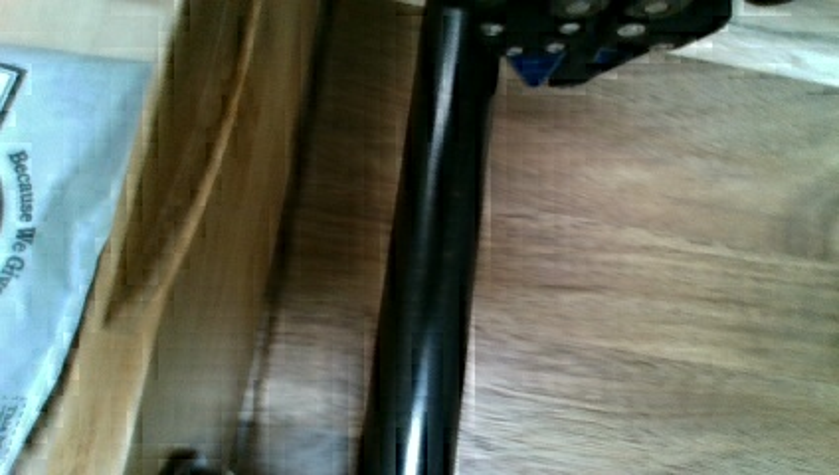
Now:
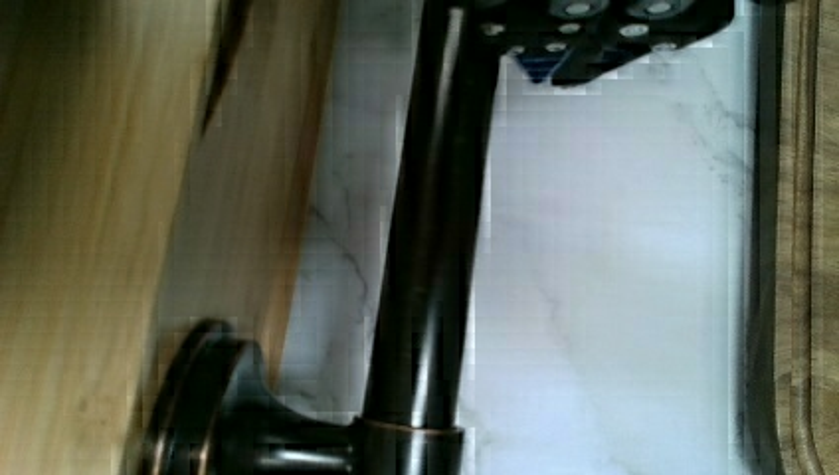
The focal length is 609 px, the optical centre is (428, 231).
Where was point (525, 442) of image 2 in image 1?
out of view
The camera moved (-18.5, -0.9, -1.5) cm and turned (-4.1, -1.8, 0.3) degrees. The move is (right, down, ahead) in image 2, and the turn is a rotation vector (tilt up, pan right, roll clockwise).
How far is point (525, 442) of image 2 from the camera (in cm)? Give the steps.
Same point in image 1: out of view, so can't triangulate
Depth ≈ 22.1 cm
